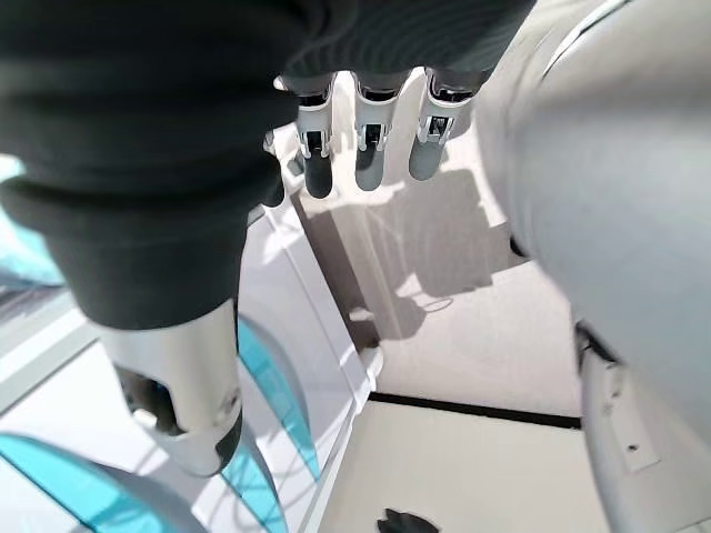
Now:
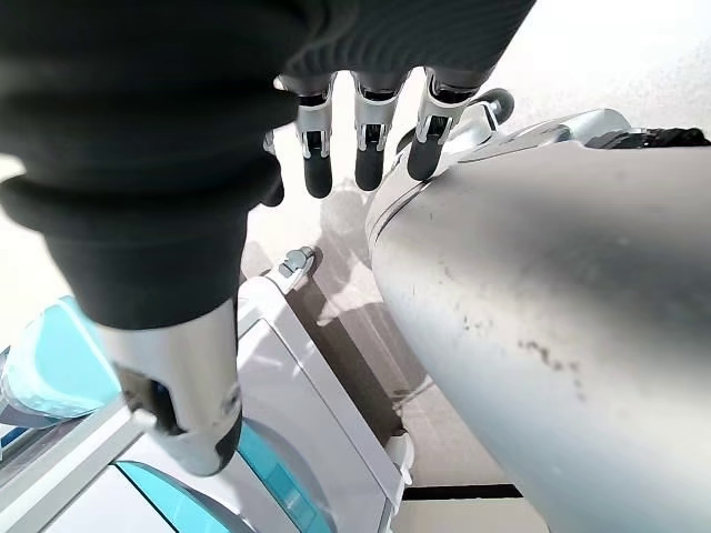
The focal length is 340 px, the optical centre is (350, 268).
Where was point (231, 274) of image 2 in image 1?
on the gripper
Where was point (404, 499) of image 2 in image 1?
[369, 400]
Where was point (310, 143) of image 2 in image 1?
on the gripper
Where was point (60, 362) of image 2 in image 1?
hidden
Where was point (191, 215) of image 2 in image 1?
on the gripper
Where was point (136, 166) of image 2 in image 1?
on the gripper
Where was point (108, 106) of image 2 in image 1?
on the gripper
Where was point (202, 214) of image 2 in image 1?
on the gripper
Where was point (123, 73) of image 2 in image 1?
on the gripper
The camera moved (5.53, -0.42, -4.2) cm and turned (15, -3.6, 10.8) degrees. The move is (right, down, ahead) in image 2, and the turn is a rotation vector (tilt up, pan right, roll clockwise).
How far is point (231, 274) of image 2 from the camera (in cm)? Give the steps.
Same point in image 1: it moves with the camera, so can't triangulate
Depth ≈ 6.4 cm
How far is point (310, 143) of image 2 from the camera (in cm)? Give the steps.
Same point in image 1: it moves with the camera, so can't triangulate
Depth ≈ 14.8 cm
